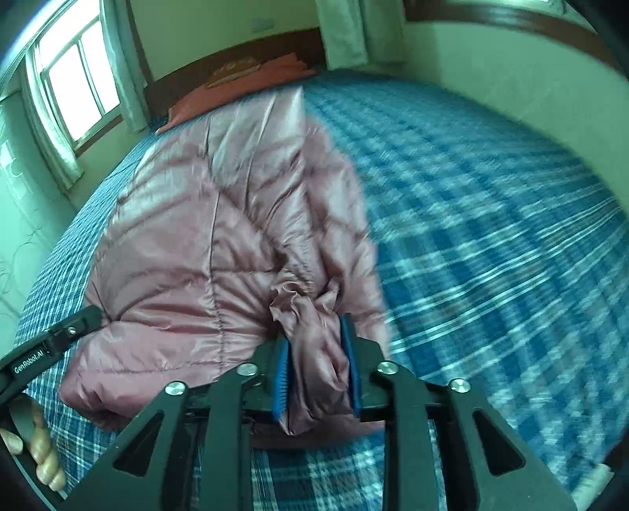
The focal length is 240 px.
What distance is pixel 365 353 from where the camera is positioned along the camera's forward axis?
0.279 feet

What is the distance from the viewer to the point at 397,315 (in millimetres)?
156

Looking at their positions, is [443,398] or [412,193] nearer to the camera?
[443,398]

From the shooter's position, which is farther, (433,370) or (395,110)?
(395,110)

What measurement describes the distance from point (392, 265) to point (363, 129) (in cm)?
29.5

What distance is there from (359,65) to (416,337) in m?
1.015

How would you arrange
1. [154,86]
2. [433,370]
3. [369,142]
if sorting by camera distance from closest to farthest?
[433,370]
[369,142]
[154,86]

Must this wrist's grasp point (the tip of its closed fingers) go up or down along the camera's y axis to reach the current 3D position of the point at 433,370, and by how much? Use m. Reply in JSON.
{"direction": "down", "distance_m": 0.031}

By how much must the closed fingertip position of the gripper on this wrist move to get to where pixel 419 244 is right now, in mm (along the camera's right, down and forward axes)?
(85, -51, 61)

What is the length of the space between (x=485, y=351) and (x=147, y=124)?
224.9cm

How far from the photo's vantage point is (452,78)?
50.4 centimetres

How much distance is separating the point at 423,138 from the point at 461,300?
0.920 feet

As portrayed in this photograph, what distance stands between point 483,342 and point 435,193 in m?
0.161

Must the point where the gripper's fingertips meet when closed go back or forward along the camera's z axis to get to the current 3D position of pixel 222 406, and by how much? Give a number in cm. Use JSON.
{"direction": "back", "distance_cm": 7.4}

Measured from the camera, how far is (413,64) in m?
0.660

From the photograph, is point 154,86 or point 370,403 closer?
point 370,403

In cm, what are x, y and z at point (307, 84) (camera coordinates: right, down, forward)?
(-4.2, -80.4, 87.9)

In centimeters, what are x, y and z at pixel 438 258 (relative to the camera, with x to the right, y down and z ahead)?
(9.8, -0.3, 17.7)

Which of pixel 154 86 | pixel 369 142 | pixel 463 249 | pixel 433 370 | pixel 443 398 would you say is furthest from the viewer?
pixel 154 86

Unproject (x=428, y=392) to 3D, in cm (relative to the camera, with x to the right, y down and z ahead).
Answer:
(3.5, 4.1, 6.2)

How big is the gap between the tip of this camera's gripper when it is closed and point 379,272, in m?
0.075

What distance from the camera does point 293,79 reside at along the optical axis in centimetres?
111.7

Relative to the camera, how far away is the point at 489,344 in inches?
4.91

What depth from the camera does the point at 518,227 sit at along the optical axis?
0.175 m

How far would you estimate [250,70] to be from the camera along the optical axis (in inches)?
44.38

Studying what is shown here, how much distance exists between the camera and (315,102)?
0.571m

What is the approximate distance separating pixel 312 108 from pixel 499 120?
18.24 inches
